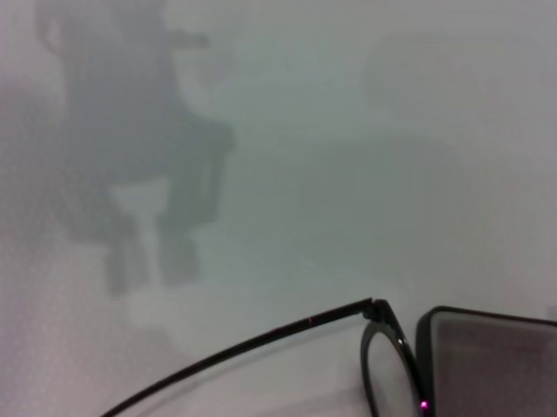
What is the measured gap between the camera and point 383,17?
334 mm

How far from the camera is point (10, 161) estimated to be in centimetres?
24.8

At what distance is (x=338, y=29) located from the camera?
32.2 centimetres
